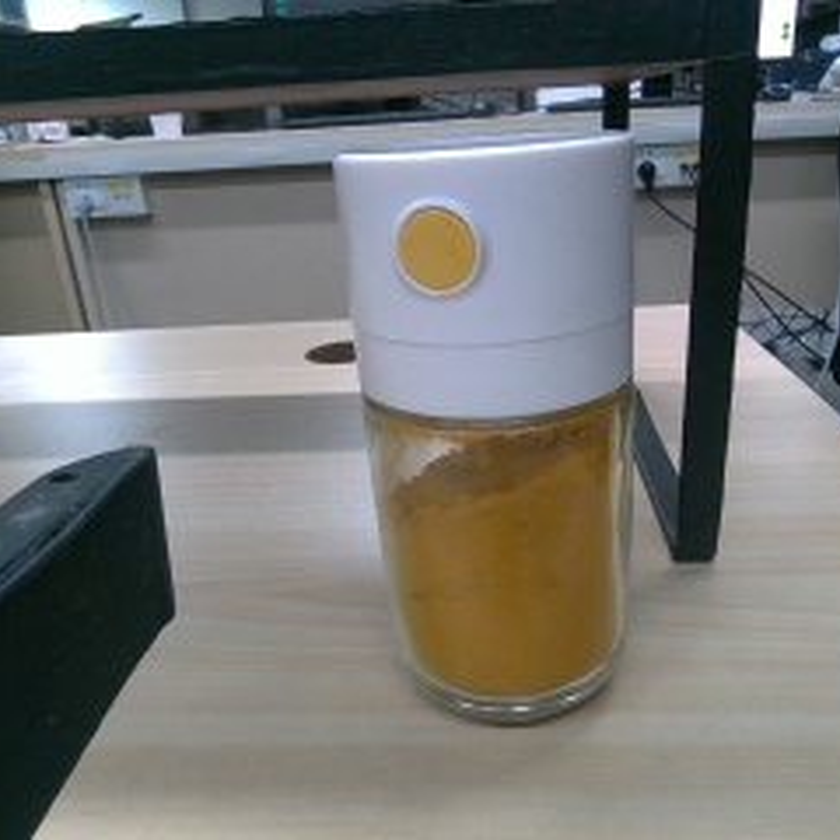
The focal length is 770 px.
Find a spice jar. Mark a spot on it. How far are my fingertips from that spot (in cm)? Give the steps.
Where the fingertips would meet: pixel (518, 465), depth: about 11.2 cm
Spice jar: pixel (488, 222), depth: about 12.3 cm
Forward = object depth - fingertip depth = 12.3 - 11.2 = 1.1 cm
Right of the fingertips: about -0.4 cm
Down from the fingertips: about -3.9 cm
Distance = sqrt(forward^2 + right^2 + down^2) = sqrt(1.1^2 + (-0.4)^2 + (-3.9)^2) = 4.1 cm
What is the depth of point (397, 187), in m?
0.12
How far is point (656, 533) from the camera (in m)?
0.25
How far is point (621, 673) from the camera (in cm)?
18.8
